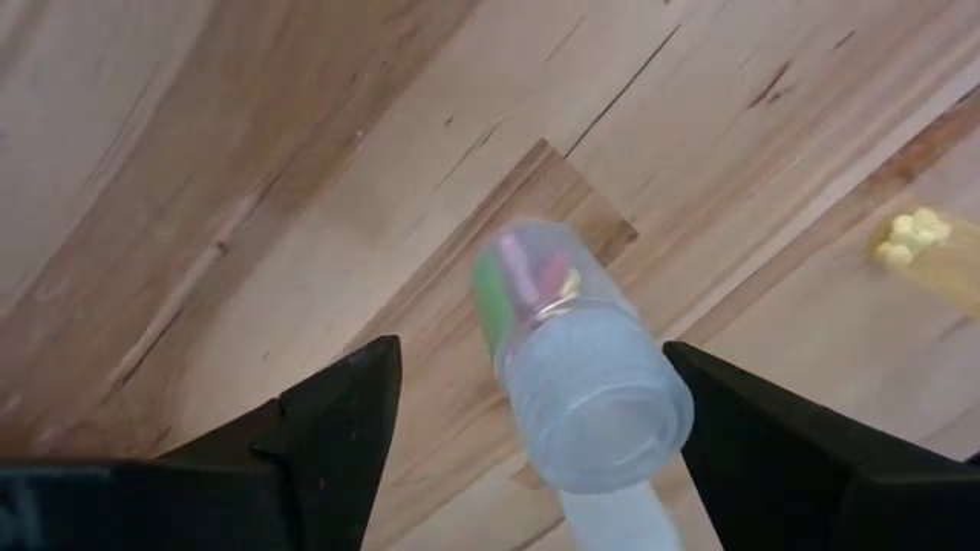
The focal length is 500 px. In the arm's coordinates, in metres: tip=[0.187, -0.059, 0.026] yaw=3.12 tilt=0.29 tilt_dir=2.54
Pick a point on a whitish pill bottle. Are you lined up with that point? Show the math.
Whitish pill bottle: at (590, 368)
Where the gripper would land: (539, 366)
Gap right in the picture ≈ 0.000 m
Gap up in the picture ≈ 0.019 m
Picture right, in the arm's axes = (cos(yaw), sin(yaw)) = (cos(3.12), sin(3.12)) = (-1.000, 0.022)
Picture up, in the arm's axes = (-sin(yaw), cos(yaw)) = (-0.022, -1.000)
Move = gap right * picture right + gap up * picture up = 0.000 * (-1.000, 0.022) + 0.019 * (-0.022, -1.000) = (0.000, -0.019) m
Target = tip + move = (0.187, -0.059) + (0.000, -0.019) = (0.187, -0.078) m
Distance to move = sqrt(0.000^2 + (-0.019)^2) = 0.019 m
Lined up (within 0.02 m)? 0.019 < 0.02, so yes
